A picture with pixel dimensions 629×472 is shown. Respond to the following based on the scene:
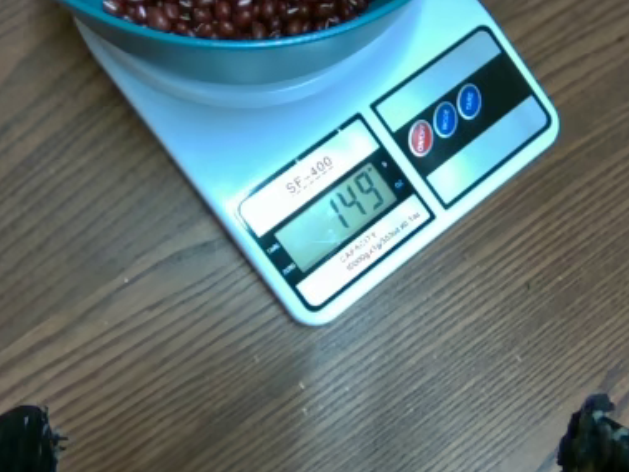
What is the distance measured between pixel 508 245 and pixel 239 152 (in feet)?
0.425

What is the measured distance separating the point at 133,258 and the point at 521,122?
18.2cm

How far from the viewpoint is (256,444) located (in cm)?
22.4

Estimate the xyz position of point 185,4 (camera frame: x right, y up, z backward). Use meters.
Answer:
(-0.048, 0.086, -0.201)

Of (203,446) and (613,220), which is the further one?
(613,220)

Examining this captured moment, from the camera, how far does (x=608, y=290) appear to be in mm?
250

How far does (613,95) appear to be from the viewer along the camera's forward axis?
268mm

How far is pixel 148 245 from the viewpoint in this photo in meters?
0.234

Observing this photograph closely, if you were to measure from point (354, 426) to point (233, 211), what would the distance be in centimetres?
10.4

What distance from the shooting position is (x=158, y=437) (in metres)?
0.220

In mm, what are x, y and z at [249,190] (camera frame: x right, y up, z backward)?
(-27, 19, -222)

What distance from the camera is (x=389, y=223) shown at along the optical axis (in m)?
0.229

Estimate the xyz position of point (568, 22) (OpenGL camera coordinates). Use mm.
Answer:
(129, 108, -273)

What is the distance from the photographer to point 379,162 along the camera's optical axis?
0.231 meters

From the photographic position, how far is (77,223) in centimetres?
23.3

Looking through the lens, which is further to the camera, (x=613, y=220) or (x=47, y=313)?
(x=613, y=220)

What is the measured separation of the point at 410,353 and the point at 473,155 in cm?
9.1

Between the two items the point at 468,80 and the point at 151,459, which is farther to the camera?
the point at 468,80

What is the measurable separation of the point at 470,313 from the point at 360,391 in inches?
2.39

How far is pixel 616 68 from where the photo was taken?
0.271 metres

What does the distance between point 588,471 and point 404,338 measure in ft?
0.486
